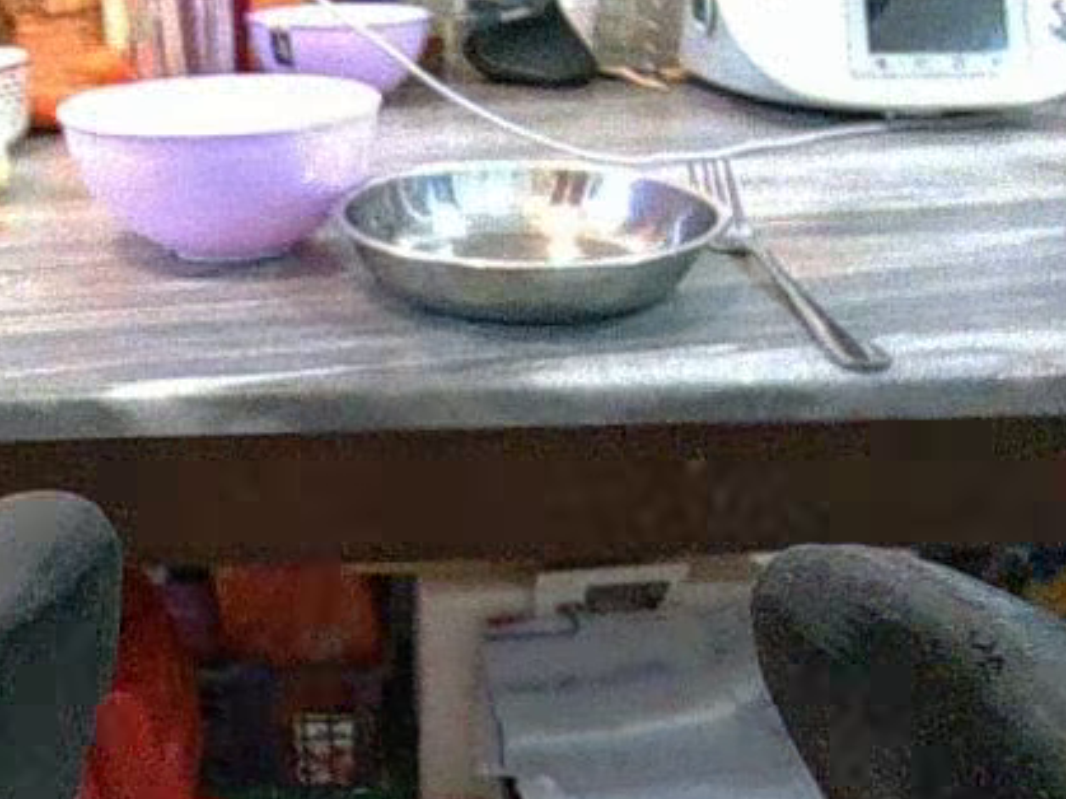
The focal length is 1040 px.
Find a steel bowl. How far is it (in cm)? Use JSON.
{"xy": [474, 240], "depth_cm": 44.7}
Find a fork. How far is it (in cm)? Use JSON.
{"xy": [858, 354], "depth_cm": 35.2}
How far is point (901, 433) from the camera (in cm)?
37.9
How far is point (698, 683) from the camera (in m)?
0.867
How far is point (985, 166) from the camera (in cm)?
58.9
